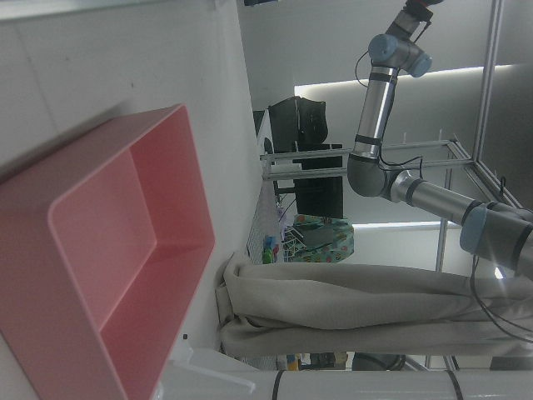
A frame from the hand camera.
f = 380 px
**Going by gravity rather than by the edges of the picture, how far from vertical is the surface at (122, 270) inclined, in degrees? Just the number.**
90

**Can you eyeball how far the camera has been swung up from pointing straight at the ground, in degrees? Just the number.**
81

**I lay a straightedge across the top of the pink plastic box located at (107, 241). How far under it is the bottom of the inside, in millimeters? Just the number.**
98

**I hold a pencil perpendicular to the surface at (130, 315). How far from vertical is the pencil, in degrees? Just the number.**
89

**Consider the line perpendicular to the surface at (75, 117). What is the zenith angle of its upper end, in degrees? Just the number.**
0

